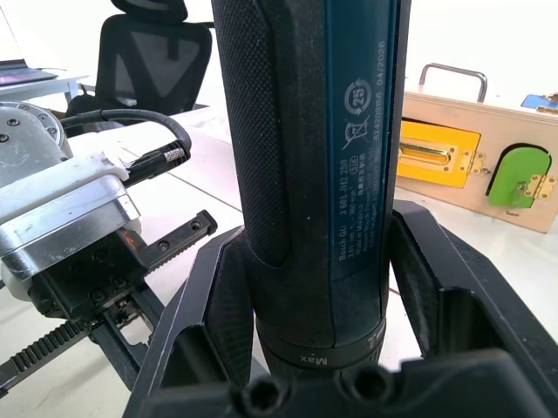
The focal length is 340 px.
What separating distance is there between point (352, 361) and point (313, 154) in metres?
0.06

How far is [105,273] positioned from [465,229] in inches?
14.44

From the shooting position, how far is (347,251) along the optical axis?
0.234 feet

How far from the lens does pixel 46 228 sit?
0.347ft

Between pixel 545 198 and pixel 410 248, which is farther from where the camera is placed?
pixel 545 198

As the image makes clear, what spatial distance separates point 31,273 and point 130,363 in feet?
0.18

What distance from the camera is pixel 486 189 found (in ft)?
1.27

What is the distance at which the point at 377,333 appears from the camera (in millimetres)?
89

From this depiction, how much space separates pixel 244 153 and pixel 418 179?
396 millimetres

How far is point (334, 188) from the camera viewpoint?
0.210ft

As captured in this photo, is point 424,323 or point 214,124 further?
point 214,124

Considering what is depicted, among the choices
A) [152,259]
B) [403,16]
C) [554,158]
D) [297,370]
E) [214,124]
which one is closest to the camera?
[403,16]

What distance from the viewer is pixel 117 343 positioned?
13.7 cm

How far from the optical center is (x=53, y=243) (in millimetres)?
107

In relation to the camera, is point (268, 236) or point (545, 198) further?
point (545, 198)

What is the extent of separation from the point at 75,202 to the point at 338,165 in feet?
0.31

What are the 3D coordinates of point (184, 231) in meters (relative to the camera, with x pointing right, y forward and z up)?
(-0.049, 0.170, -0.011)

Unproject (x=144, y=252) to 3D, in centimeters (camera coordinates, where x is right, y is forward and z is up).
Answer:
(-6.2, 15.0, -1.9)

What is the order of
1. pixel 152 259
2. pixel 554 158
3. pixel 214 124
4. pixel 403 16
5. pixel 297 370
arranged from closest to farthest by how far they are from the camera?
pixel 403 16
pixel 297 370
pixel 152 259
pixel 554 158
pixel 214 124

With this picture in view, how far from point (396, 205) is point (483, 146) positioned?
351 millimetres

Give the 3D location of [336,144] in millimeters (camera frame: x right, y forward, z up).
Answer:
(10, 61, 12)

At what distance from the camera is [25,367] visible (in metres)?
0.13

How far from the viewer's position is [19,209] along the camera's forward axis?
0.337 ft
